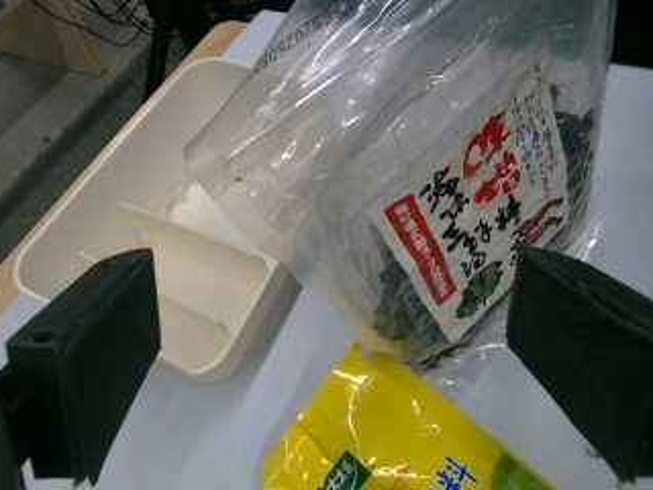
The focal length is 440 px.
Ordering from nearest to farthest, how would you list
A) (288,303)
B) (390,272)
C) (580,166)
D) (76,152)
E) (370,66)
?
(370,66)
(390,272)
(580,166)
(288,303)
(76,152)

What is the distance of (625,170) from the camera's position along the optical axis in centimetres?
38.8

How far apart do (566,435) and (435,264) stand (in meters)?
0.167

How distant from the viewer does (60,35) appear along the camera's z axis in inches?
55.51

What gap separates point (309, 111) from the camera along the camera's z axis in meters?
0.157

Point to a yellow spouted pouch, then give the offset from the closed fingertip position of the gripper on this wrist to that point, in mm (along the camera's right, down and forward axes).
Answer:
(396,437), offset (42, 108, 155)

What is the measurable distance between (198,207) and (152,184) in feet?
0.161

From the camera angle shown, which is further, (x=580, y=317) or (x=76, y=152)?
(x=76, y=152)

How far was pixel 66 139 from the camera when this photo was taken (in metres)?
1.340

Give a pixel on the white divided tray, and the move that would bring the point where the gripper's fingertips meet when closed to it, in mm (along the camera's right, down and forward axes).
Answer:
(111, 205), offset (-161, -37, 205)

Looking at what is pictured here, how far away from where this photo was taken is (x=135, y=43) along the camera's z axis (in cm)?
158.6

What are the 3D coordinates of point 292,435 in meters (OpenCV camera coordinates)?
(-0.021, 0.119, 0.274)

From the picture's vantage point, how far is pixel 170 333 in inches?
12.49

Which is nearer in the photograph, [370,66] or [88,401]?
[88,401]

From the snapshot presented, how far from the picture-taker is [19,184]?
4.104ft

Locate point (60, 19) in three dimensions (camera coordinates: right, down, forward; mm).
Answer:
(-840, -713, 1321)

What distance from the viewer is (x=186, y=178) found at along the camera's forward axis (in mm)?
394

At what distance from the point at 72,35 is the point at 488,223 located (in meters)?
1.646

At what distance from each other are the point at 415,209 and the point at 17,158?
1535 mm
